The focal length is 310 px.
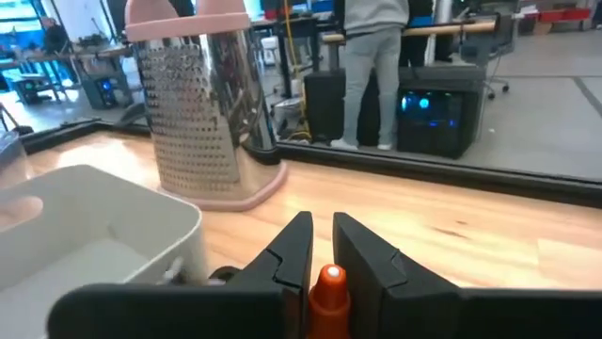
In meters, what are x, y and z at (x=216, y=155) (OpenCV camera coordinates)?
(-0.085, -0.016, 0.316)

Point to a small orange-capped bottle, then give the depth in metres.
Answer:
(329, 287), 0.078 metres

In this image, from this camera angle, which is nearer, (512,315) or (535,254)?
(512,315)

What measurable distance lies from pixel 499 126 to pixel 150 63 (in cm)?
277.9

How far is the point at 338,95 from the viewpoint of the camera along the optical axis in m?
2.492

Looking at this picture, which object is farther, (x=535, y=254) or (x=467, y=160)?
(x=467, y=160)

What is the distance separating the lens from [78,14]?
383.7 centimetres

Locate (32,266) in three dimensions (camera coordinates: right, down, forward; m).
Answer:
(-0.230, 0.081, 0.261)

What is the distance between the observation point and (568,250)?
22.9 cm

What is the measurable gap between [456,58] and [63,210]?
9.254 ft

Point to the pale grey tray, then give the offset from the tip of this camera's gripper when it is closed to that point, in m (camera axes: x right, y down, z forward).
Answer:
[103,226], offset (-0.199, 0.034, 0.184)

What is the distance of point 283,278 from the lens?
6.1 centimetres

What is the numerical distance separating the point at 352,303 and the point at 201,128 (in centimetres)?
26.7

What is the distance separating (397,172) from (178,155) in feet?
0.825

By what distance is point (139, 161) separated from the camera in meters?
0.484

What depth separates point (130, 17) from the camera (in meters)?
0.298

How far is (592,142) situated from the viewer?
2044mm

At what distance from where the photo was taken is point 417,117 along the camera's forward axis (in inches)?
85.35

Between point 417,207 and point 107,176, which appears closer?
point 107,176
